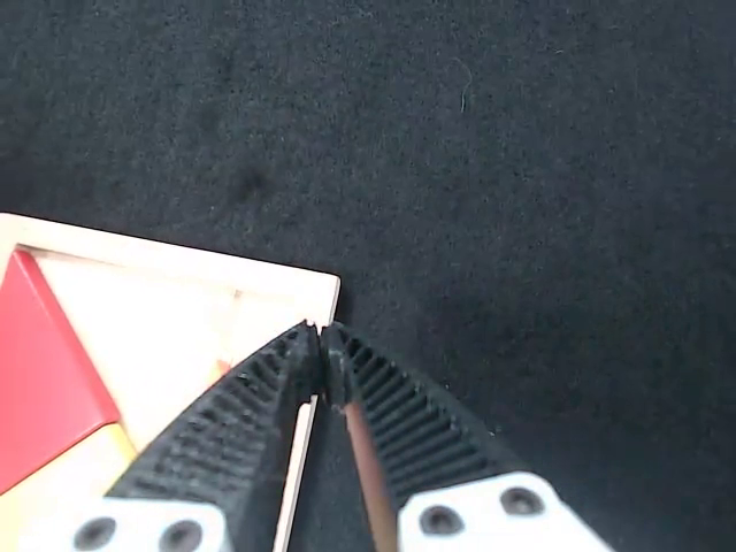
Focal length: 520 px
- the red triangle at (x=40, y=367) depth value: 0.17 m.
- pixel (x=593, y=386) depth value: 0.16 m.
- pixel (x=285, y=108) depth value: 0.19 m.
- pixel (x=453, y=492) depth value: 0.08 m.
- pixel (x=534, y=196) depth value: 0.18 m.
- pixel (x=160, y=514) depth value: 0.08 m.
